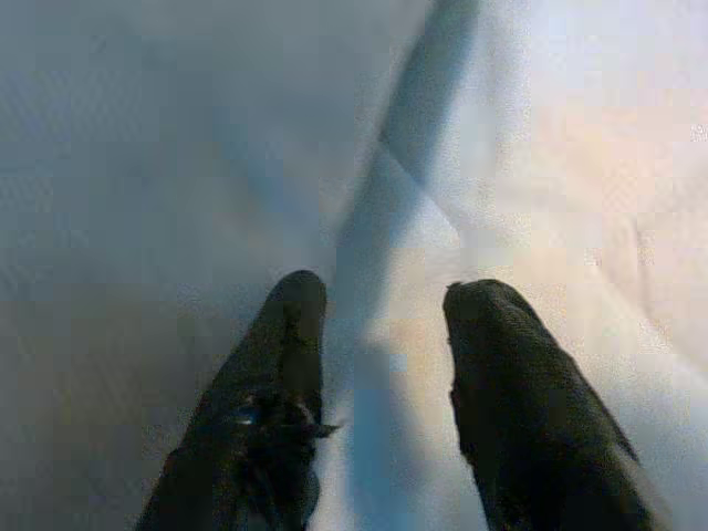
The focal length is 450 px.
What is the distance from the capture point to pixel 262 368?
69mm

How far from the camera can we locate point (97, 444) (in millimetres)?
75

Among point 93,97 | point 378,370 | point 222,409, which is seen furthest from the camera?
point 378,370

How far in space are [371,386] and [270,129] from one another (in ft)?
0.26

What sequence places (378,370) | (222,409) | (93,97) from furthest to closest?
(378,370)
(93,97)
(222,409)

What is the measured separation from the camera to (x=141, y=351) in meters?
0.08

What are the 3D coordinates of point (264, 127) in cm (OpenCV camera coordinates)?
(-2.2, -3.4, 11.3)

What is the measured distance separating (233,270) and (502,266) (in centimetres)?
10.3

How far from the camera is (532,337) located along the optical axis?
0.07m

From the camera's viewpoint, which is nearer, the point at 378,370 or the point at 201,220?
the point at 201,220

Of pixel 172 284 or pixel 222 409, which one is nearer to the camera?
pixel 222 409

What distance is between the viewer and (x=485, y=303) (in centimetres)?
8.3

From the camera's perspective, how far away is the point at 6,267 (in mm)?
76

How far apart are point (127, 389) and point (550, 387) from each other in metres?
0.07

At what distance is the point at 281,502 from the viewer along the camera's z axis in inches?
2.65

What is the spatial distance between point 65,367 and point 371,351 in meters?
0.08

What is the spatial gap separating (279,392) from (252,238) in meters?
0.05

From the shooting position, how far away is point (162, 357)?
0.274 ft

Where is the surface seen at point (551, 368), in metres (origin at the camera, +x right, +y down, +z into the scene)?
(0.030, 0.016, 0.067)

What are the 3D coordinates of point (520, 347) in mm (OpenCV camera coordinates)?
(27, 14, 71)

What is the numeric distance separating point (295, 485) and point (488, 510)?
0.101 ft

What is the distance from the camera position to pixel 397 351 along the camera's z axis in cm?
14.1

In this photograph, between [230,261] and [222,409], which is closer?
[222,409]
